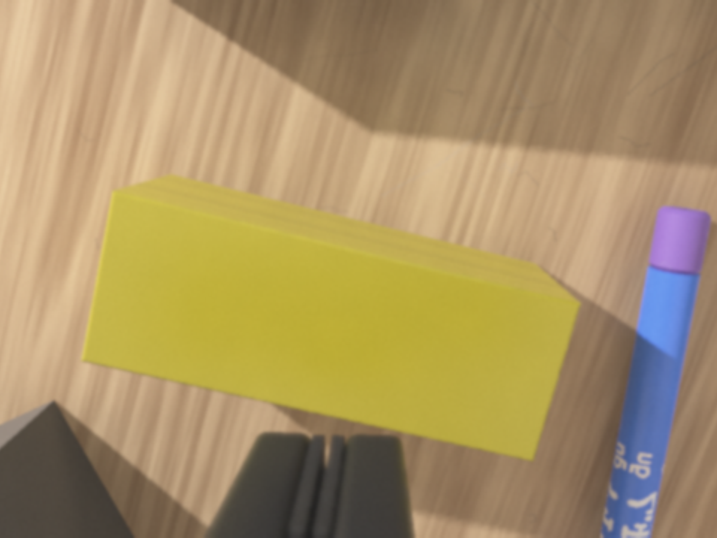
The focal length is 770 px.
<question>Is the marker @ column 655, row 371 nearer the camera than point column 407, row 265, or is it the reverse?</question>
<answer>point column 407, row 265</answer>
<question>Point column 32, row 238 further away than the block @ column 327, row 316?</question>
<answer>yes</answer>
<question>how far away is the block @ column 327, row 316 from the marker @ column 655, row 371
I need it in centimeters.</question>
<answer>7.9cm</answer>
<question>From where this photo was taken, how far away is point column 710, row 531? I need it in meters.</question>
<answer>0.186m</answer>
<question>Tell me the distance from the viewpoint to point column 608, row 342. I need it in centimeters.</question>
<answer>17.7cm</answer>
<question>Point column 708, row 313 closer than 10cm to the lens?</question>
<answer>no</answer>
